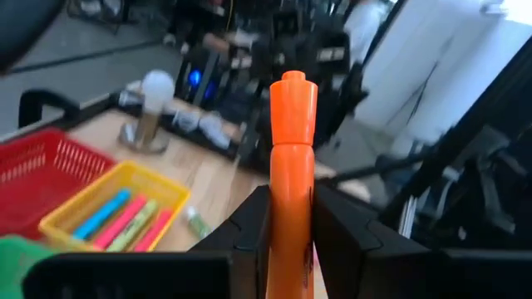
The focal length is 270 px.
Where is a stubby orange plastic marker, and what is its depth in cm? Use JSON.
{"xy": [293, 91], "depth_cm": 9.6}
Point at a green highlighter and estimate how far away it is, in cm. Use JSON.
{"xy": [137, 223], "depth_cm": 37.2}
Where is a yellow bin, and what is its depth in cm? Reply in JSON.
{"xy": [130, 175], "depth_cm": 41.3}
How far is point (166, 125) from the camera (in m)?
0.63
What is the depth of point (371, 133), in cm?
474.5
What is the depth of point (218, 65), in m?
1.91
